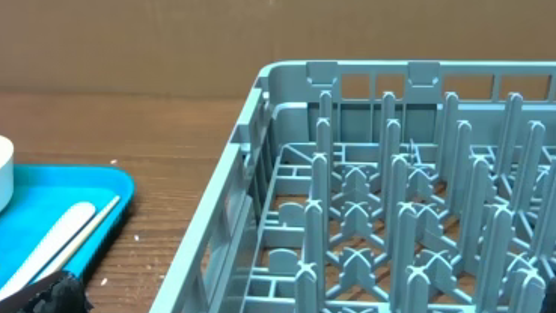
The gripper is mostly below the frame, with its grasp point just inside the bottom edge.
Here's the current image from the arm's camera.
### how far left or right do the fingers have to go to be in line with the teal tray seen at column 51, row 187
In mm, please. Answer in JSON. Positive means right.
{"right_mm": -245}

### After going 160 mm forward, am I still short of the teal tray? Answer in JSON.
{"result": true}

